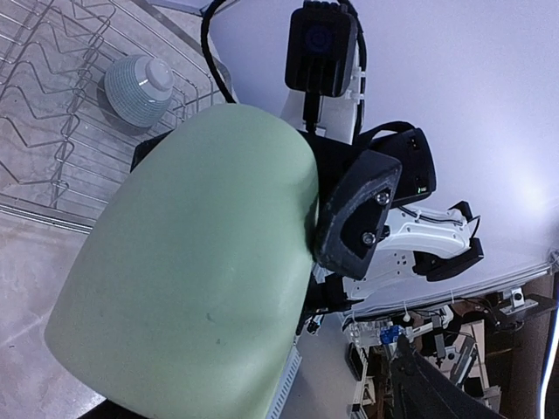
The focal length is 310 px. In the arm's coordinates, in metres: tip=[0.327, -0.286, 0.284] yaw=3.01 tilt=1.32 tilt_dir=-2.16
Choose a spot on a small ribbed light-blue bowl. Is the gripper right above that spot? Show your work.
Small ribbed light-blue bowl: at (138, 87)
Where the gripper would land: (37, 349)
Offset right in the image ≈ -0.015 m (as if seen from straight overhead; perspective puts the point's pixel right of the landing spot)
Offset up in the image ≈ 0.311 m
Image right, in the arm's axes = (cos(yaw), sin(yaw)) = (cos(3.01), sin(3.01)) = (-0.991, 0.131)
Image up, in the arm's axes = (-sin(yaw), cos(yaw)) = (-0.131, -0.991)
Move = offset right * image right + offset up * image up = -0.015 * (-0.991, 0.131) + 0.311 * (-0.131, -0.991) = (-0.026, -0.310) m
New position = tip + move = (0.327, -0.286) + (-0.026, -0.310) = (0.301, -0.596) m
Distance to move = sqrt((-0.026)^2 + (-0.310)^2) = 0.311 m
Lined up (within 0.02 m)? 0.311 >= 0.02, so no
